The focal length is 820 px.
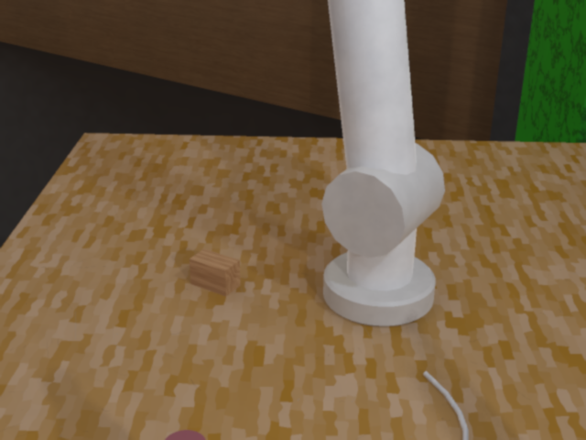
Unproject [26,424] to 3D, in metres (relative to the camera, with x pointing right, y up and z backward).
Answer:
(-0.269, -0.206, -0.821)

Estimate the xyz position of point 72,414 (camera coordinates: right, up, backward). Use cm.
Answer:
(-22.5, -19.9, -83.5)

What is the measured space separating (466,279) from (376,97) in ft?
1.042

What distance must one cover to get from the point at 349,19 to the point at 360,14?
14 millimetres

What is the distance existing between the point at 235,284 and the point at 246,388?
0.664 feet

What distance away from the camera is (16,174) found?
3.125 m

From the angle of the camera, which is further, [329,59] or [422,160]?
[329,59]

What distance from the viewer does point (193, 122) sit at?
3.655 m

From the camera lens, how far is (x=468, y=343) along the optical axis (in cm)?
95.2

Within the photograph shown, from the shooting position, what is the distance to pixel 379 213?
3.014ft

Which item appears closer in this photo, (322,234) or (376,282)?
(376,282)

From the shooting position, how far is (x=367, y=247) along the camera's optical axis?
37.23 inches

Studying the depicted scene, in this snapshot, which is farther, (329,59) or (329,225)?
(329,59)

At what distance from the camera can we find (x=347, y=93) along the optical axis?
0.904m

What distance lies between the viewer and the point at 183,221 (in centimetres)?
122.5

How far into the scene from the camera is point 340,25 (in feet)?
2.876

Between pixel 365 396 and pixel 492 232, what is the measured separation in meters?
0.434
